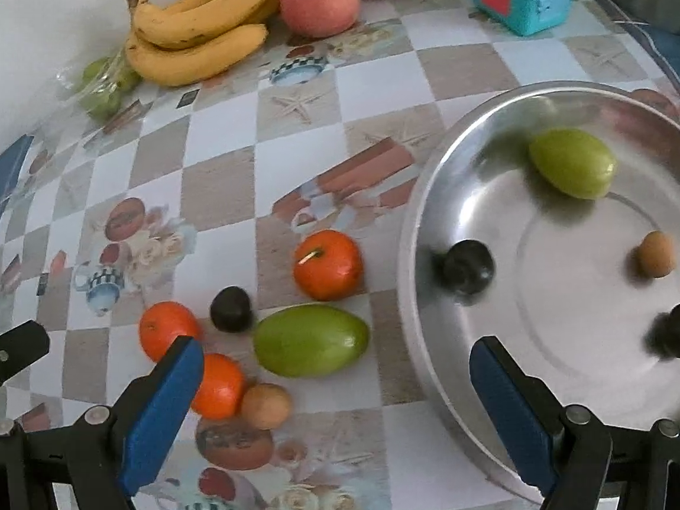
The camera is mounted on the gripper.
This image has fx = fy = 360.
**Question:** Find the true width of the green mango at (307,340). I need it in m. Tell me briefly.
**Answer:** 0.035 m or so.

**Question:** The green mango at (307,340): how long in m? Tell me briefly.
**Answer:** That's around 0.058 m.

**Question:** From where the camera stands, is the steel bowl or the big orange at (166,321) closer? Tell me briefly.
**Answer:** The steel bowl sits closer.

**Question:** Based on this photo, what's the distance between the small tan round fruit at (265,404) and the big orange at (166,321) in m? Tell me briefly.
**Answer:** My estimate is 0.076 m.

